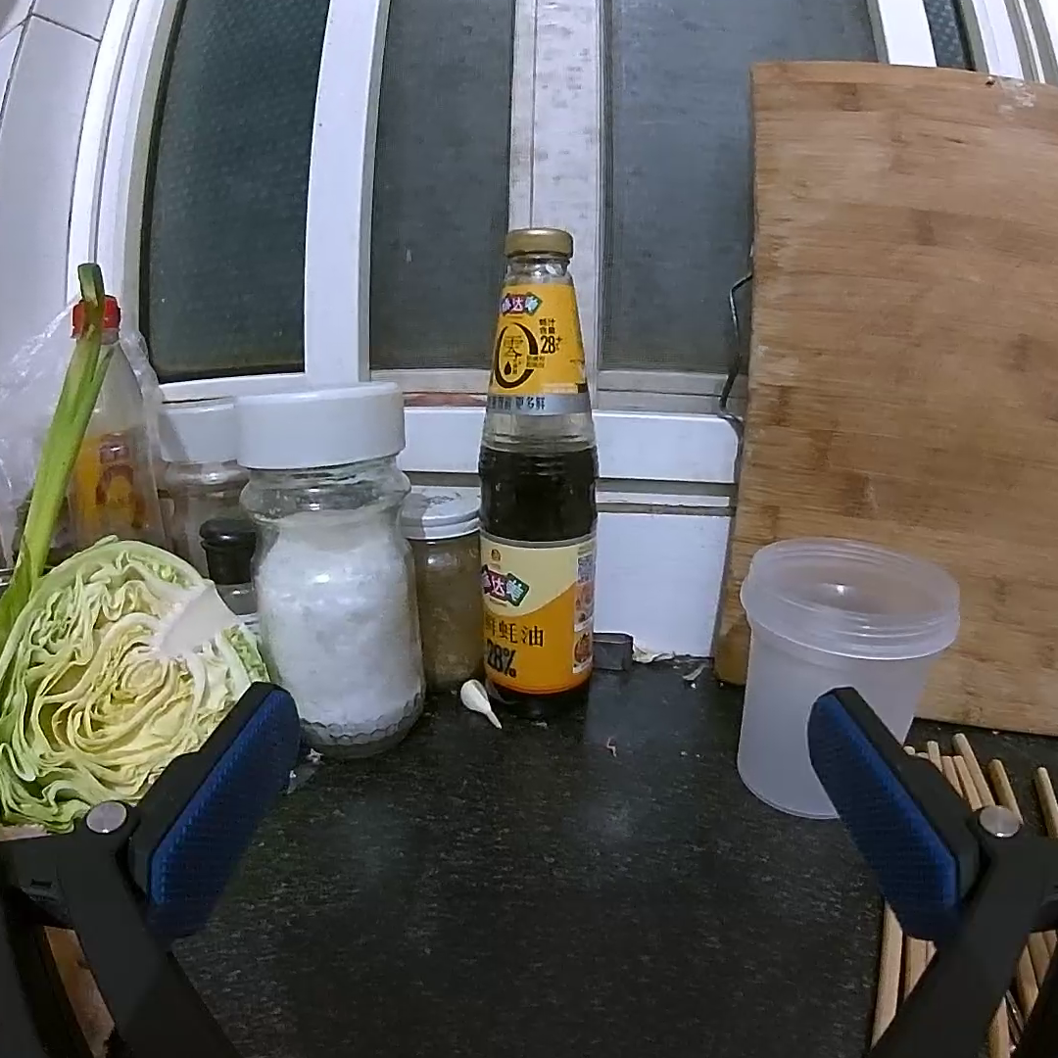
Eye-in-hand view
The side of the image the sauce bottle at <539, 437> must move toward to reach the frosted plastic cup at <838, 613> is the right.
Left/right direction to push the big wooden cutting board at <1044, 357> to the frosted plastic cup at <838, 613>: left.
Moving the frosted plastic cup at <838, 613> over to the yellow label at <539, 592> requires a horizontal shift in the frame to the left.
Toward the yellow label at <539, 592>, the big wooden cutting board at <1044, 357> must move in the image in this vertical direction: down.
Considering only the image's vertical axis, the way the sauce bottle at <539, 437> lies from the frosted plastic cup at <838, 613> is up.
